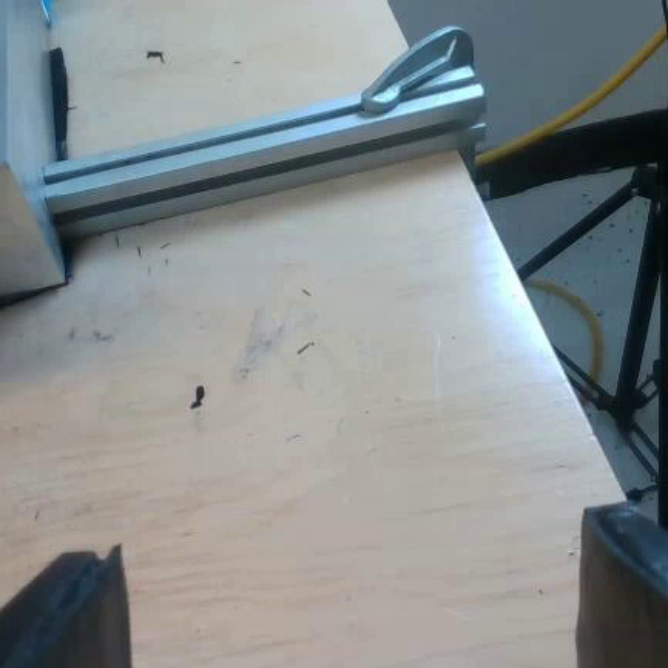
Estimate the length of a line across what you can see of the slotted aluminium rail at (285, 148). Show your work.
Actual size: about 23.9 cm
Edge pixels: (61, 227), (479, 81)
Size in the image = sqrt((479 - 61)^2 + (227 - 81)^2) = 443 px
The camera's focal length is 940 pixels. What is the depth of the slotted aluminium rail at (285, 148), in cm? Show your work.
Distance = focal length * actual size / size in the image = 940 * 23.9 / 443 = 50.7 cm
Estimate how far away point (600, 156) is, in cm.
162.3
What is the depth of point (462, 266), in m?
0.469
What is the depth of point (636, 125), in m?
1.586
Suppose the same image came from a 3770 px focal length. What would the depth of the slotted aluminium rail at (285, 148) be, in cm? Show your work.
Distance = focal length * actual size / size in the image = 3770 * 23.9 / 443 = 203.4 cm
